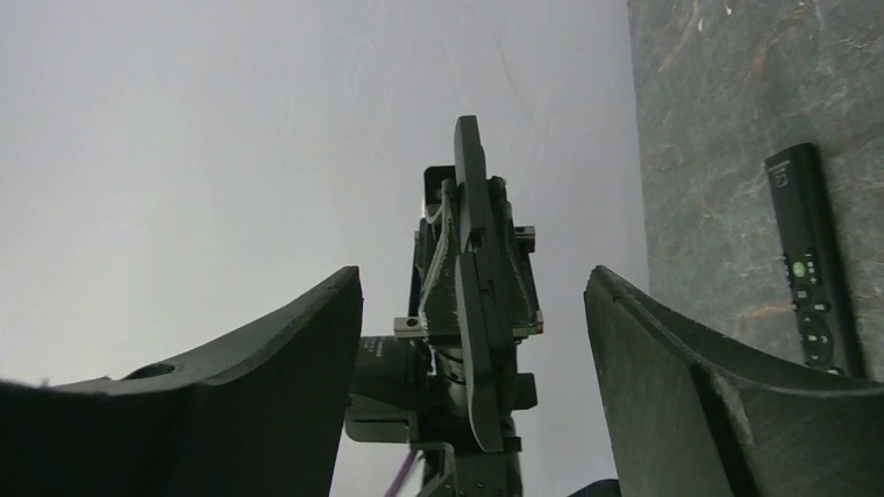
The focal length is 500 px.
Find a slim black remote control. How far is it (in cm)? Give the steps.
Pixel: (812, 257)
Opposite edges: (787, 270), (840, 259)
Span in pixels = √((840 − 787)² + (270 − 259)²) = 54 px
True span ≈ 3.0 cm
Depth = focal length × true span / span in pixels = 500 × 3.0 / 54 = 27.8 cm
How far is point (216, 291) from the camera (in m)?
0.697
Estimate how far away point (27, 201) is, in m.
0.684
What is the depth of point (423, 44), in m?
0.677
